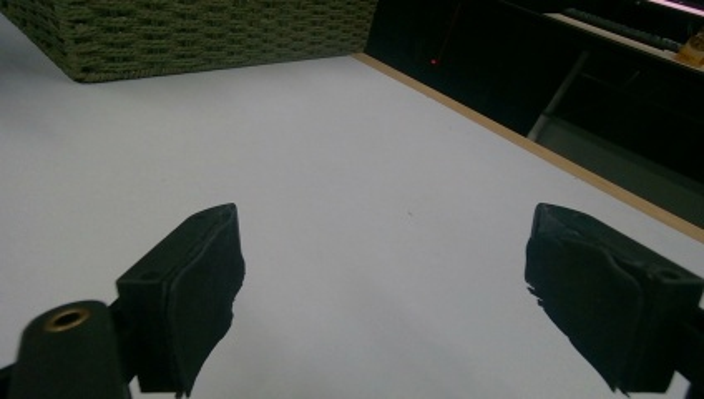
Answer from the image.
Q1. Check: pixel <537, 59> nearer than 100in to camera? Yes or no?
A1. Yes

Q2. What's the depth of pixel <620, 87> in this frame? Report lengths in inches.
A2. Approximately 55.2in

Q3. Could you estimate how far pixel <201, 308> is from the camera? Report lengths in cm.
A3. Approximately 7.3cm

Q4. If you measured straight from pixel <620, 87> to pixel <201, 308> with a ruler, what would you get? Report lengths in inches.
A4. Approximately 69.9in

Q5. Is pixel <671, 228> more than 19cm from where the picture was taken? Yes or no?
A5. Yes

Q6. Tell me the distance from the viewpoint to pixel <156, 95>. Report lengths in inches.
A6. Approximately 11.9in

